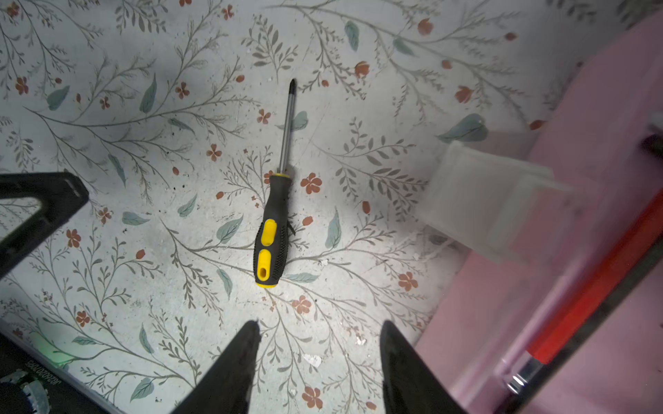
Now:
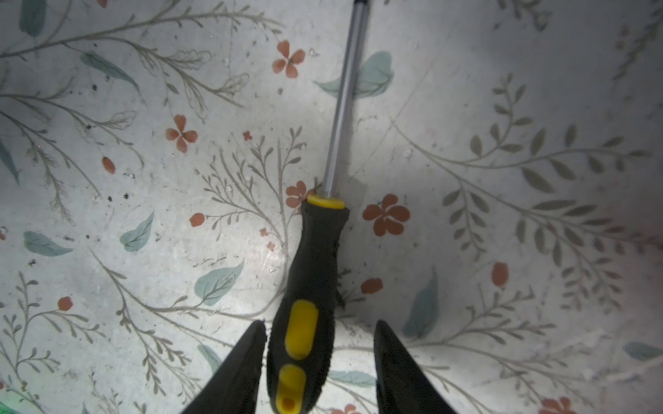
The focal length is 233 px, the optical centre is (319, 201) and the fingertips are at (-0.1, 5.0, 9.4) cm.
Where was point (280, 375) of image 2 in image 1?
[259, 256]
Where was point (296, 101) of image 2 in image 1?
[267, 134]
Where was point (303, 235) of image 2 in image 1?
[270, 193]
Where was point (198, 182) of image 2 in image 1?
[221, 175]
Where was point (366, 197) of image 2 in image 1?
[301, 175]
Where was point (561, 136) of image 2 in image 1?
[379, 140]
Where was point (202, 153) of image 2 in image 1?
[223, 160]
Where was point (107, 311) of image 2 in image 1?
[165, 255]
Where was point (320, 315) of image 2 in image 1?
[278, 226]
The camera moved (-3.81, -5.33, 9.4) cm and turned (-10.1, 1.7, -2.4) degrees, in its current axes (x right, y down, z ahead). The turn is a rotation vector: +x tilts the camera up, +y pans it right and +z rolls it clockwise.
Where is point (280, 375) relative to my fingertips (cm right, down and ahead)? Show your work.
Match in image 1: (259, 256)
Lens distortion: small
Without the rotation = (259, 256) rotated by (10.1, -1.7, 2.4) degrees = (252, 212)
Parallax in y = 212 - 375 = -163 px
Pixels from centre = 212 - 201 = 11 px
Depth = (focal length × move down - pixels from centre × move ahead) / parallax = (233 × (-5.33) - 11 × 9.4) / (-163) = (-1241.89 - 103.4) / (-163) = -1345.29 / (-163) = 8.3 cm
Right of the camera ≈ -1.4 cm
Down from the camera ≈ 5.9 cm
From the fingertips = (right, down, depth) - fingertips = (-1.4, 5.9, 8.3) - (-0.1, 5.0, 9.4) = (-1.3, 0.9, -1.1) cm
If I closed now, would that point be between the fingertips? yes
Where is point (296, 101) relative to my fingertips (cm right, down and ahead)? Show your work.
Match in image 1: (267, 134)
Lens distortion: small
Without the rotation = (267, 134) rotated by (10.1, -1.7, 2.4) degrees = (260, 83)
Parallax in x = 260 - 296 = -36 px
Pixels from centre = 260 - 319 = -59 px
Depth = (focal length × move right - pixels from centre × move ahead) / parallax = (233 × (-3.81) - (-59) × 9.4) / (-36) = (-887.73 - (-554.6)) / (-36) = -333.13 / (-36) = 9.3 cm
Right of the camera ≈ -0.9 cm
Down from the camera ≈ -3.7 cm
From the fingertips = (right, down, depth) - fingertips = (-0.9, -3.7, 9.3) - (-0.1, 5.0, 9.4) = (-0.8, -8.7, -0.1) cm
If I closed now, would that point be between the fingertips? no
